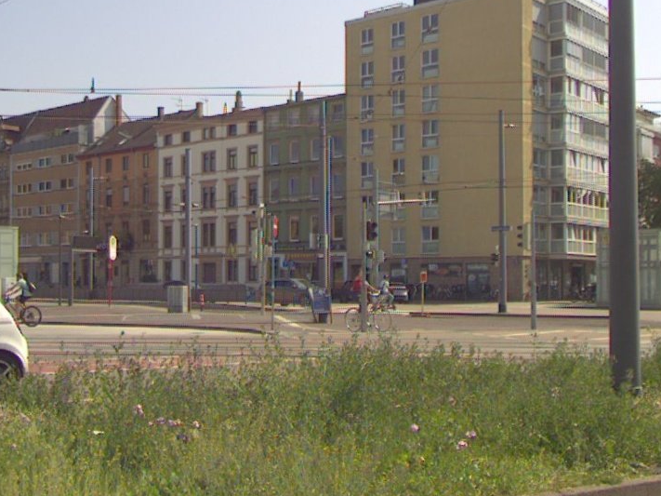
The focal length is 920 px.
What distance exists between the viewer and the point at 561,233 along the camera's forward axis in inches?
2905

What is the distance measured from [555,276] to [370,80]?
69.9 ft

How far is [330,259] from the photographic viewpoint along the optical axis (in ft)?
266

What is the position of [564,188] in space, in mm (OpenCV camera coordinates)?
(17573, -4369, 74377)

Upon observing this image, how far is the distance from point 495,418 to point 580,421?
74 cm

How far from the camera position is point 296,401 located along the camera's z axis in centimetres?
688

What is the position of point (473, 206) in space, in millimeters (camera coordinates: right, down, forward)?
(10588, -3047, 72551)

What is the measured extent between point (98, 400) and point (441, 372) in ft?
10.7

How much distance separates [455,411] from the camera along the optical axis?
707 centimetres

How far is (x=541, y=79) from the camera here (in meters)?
74.6

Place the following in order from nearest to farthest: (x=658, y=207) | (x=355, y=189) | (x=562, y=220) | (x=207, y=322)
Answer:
1. (x=207, y=322)
2. (x=658, y=207)
3. (x=562, y=220)
4. (x=355, y=189)

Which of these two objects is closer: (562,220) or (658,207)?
(658,207)

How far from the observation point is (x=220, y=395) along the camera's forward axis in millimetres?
7034

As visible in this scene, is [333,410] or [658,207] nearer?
[333,410]

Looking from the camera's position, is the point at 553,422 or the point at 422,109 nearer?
the point at 553,422

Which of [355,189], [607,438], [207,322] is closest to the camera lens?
[607,438]

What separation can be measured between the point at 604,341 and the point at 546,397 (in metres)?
2.26

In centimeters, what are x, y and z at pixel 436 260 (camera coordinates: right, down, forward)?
(801, 91, 7422)

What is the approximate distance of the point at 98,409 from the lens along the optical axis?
24.1 ft

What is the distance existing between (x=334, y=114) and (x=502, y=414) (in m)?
73.8

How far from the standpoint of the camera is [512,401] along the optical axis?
25.4ft

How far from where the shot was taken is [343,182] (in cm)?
7941

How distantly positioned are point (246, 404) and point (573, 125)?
72.0m
